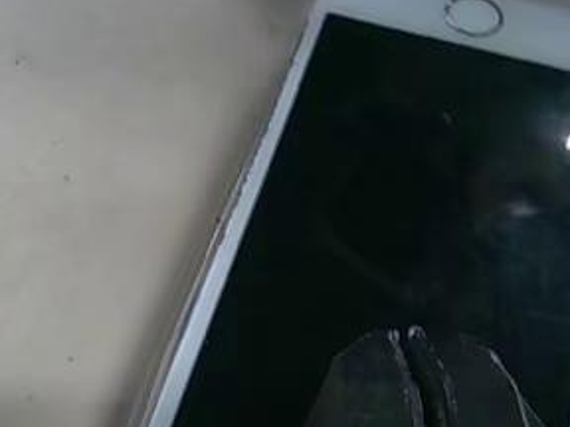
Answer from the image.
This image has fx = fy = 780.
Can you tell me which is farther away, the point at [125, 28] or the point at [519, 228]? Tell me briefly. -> I'd go with the point at [125, 28].
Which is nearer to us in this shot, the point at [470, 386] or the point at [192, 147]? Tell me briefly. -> The point at [470, 386].
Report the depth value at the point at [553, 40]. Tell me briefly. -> Maybe 14.6 cm.
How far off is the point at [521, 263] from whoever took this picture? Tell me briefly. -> The depth is 12.0 cm.
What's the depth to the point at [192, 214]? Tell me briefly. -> Estimated at 12.9 cm.
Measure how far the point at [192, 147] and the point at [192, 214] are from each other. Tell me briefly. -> Close to 1.5 cm.
